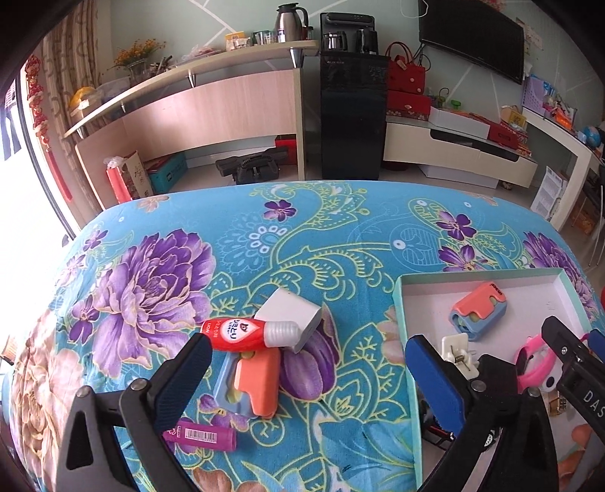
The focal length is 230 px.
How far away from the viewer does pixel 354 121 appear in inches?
37.90

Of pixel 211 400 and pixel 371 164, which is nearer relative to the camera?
pixel 211 400

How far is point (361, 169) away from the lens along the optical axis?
1147 millimetres

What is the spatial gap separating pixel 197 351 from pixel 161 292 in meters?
0.178

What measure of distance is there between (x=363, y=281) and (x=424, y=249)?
3.62 inches

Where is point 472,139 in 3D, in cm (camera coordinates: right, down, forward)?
(97.9, -75.8, 96.2)

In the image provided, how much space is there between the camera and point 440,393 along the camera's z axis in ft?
0.225

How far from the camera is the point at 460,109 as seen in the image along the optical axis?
1074 mm

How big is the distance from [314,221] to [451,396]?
0.245 metres

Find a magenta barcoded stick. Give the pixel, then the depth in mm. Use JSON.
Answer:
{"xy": [202, 437], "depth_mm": 123}

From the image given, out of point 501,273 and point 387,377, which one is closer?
point 387,377

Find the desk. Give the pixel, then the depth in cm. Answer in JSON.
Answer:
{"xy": [264, 235], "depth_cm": 27.0}

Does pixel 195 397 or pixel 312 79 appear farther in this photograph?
pixel 312 79

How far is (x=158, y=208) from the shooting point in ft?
1.110

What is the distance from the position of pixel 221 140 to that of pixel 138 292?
1290 mm

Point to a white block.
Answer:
(289, 316)

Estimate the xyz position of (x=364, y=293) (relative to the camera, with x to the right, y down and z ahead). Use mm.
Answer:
(55, 25, 218)

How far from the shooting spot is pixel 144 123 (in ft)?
3.295

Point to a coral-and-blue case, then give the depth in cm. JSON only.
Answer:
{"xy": [251, 382], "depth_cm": 14.8}

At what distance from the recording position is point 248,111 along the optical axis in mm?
1058

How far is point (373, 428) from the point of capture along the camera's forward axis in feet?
0.447
